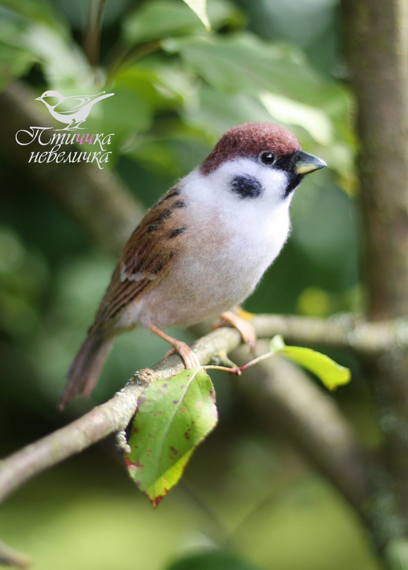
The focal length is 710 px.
Which object has the greater depth, the felted sparrow bird or the green leaf near (250, 67)? the green leaf
Which object has the greater depth, the spot at pixel (262, 60) or the spot at pixel (400, 267)? the spot at pixel (400, 267)
How far away from the viewer does the spot at pixel (17, 461) sit? 173 millimetres
Distance between the green leaf near (250, 67) and the felted sparrow bird near (201, 245) please 102 millimetres
I need to know if the spot at pixel (7, 467) is closer than 230 millimetres to the camera. Write 1 for yes and 0 for no. 1
